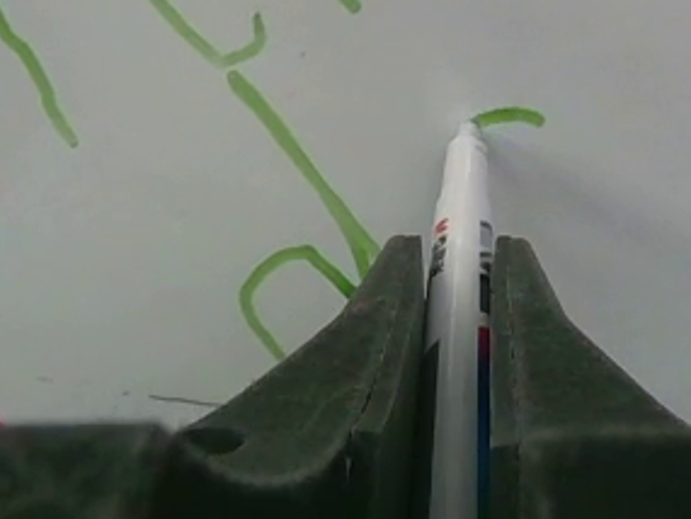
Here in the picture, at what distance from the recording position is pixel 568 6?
17.3cm

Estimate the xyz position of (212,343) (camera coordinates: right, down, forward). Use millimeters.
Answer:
(-28, 17, 214)

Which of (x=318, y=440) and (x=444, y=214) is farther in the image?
(x=444, y=214)

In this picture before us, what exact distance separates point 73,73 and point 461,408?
0.377 ft

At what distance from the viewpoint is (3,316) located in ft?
0.704

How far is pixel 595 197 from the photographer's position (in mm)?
192

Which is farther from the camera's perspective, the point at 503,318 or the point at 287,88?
the point at 287,88

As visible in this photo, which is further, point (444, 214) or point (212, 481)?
point (444, 214)

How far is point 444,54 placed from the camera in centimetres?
18.0

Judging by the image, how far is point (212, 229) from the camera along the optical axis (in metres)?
0.201

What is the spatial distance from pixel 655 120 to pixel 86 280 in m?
0.121

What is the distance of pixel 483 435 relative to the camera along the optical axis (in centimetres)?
10.3

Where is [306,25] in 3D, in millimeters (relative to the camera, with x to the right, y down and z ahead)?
(-7, -44, 179)

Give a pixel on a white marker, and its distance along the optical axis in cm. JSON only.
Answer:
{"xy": [459, 187], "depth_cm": 16.4}

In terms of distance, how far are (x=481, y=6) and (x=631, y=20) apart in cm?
2.9

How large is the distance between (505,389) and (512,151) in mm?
105

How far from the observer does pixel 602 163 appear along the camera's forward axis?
0.188m

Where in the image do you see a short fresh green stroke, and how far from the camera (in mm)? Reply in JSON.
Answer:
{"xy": [512, 117], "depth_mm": 185}

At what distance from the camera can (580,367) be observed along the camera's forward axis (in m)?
0.094
